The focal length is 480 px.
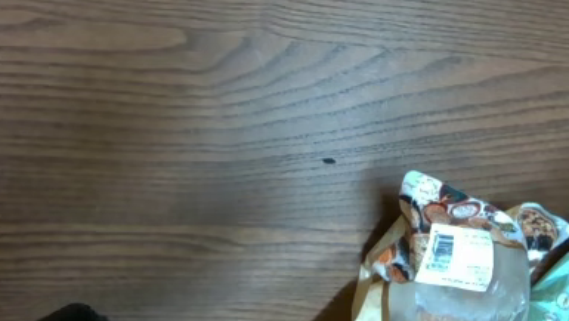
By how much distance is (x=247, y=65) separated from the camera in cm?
31.3

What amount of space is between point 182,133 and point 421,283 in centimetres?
17.6

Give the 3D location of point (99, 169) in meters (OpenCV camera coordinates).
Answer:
(-0.112, 0.006, 0.306)

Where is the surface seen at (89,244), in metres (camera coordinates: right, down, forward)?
(-0.119, 0.052, 0.307)

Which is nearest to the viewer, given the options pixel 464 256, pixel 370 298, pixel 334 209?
pixel 464 256

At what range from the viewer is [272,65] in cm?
31.4

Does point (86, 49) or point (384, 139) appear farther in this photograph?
point (384, 139)

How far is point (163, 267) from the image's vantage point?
31.2cm

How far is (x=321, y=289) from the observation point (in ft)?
1.06

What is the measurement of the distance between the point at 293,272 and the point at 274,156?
0.08 meters

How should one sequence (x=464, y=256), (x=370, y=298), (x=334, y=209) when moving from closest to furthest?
(x=464, y=256)
(x=370, y=298)
(x=334, y=209)

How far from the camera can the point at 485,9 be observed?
1.082ft

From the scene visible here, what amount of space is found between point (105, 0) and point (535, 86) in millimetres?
297

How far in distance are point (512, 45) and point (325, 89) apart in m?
0.14

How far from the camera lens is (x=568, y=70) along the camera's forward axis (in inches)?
13.37

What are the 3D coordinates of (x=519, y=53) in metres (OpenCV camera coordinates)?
(0.171, -0.078, 0.334)

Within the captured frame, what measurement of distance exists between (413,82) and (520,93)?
8.5 centimetres

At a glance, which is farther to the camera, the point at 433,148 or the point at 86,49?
the point at 433,148

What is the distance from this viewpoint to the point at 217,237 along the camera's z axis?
1.034 ft

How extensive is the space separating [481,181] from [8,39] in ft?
1.04

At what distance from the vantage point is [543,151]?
1.115 ft

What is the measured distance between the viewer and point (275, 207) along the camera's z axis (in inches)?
12.55

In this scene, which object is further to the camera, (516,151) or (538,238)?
(516,151)
